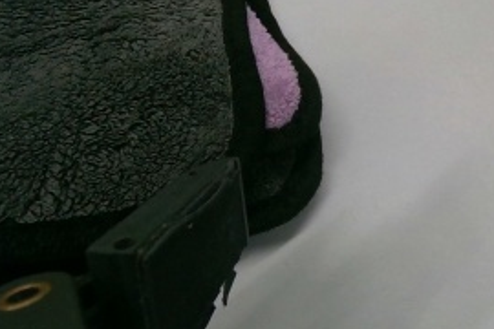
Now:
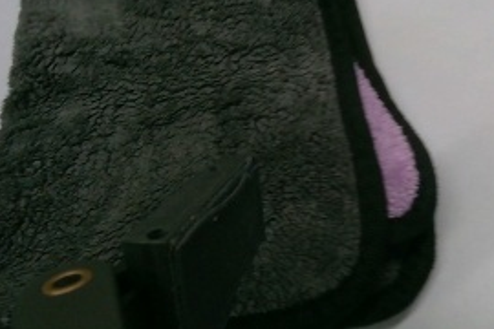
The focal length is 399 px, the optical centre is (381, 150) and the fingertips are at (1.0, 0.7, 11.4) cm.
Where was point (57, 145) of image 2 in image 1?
out of view
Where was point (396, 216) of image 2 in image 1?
[275, 126]
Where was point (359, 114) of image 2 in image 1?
[245, 41]
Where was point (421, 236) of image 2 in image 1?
[305, 146]
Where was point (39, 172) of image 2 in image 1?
out of view
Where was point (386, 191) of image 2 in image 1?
[267, 103]
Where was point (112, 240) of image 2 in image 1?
out of view
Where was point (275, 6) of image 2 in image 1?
out of view
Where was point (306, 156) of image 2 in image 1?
[181, 68]
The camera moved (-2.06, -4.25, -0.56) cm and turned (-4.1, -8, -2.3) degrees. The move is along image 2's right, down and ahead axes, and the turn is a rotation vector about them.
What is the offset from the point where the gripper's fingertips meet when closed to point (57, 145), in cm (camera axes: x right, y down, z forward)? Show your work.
Same point in image 1: out of view, so can't triangulate
Depth by eye: about 15.5 cm
Right of the camera = (x - centre x) * depth / focal length = (57 - 381) * 15.5 / 399 = -12.6 cm
Down from the camera = (y - centre y) * depth / focal length = (145 - 150) * 15.5 / 399 = -0.2 cm
From the fingertips = (right, down, depth) - fingertips = (-12.6, -0.2, 15.5) - (1.0, 0.7, 11.4) = (-13.6, -0.9, 4.1) cm
If I closed now, would that point be between the fingertips? no
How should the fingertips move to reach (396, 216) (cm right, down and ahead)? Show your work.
Same point in image 1: (275, 126)
Lens distortion: small
With the camera's turn undone = (275, 126) rotated by (4.1, 8, 2.3) degrees = (334, 95)
Shift in y = 95 - 216 = -121 px
Pixels from centre = 95 - 150 = -55 px
Depth = (focal length * move down - pixels from centre * move ahead) / shift = (399 * (-4.25) - (-55) * (-0.56)) / (-121) = (-1695.75 - 30.8) / (-121) = -1726.55 / (-121) = 14.3 cm
Right of the camera = (x - centre x) * depth / focal length = (396 - 381) * 14.3 / 399 = 0.5 cm
Down from the camera = (y - centre y) * depth / focal length = (216 - 150) * 14.3 / 399 = 2.4 cm
From the fingertips = (right, down, depth) - fingertips = (0.5, 2.4, 14.3) - (1.0, 0.7, 11.4) = (-0.5, 1.7, 2.9) cm
If I closed now, would that point be between the fingertips? no
